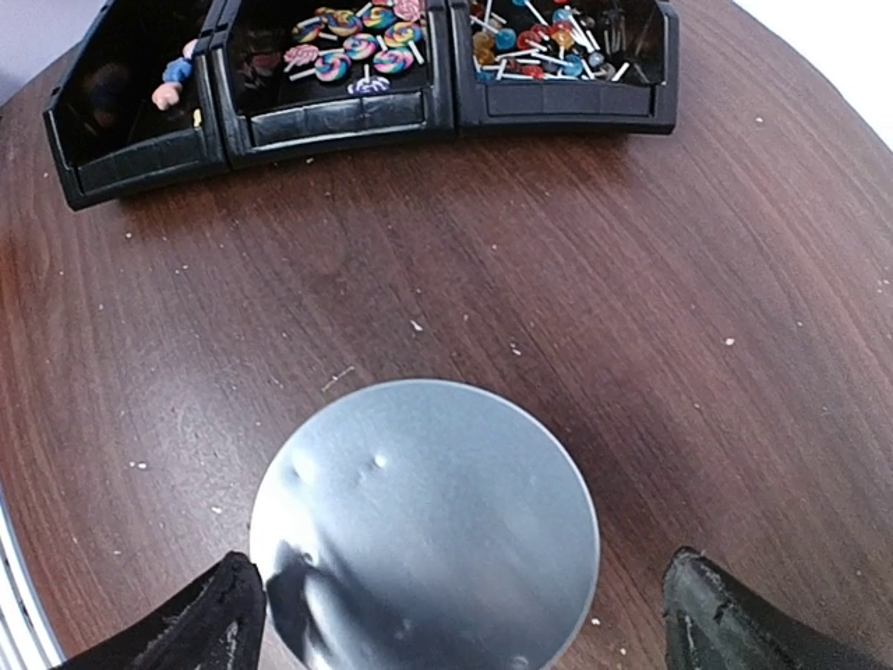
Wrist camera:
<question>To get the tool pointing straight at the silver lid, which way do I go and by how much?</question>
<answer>0.8cm left, then 0.7cm up.</answer>
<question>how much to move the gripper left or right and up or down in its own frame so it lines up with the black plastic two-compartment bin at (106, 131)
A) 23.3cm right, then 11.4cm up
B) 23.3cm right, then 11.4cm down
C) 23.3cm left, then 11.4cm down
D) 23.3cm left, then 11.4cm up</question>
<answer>D</answer>
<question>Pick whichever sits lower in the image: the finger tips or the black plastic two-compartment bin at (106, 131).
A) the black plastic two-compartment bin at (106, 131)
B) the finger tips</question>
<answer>B</answer>
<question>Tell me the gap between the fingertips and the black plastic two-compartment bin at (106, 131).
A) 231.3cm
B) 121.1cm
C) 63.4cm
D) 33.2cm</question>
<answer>D</answer>
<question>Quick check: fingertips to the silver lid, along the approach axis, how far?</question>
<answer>1.0cm.</answer>
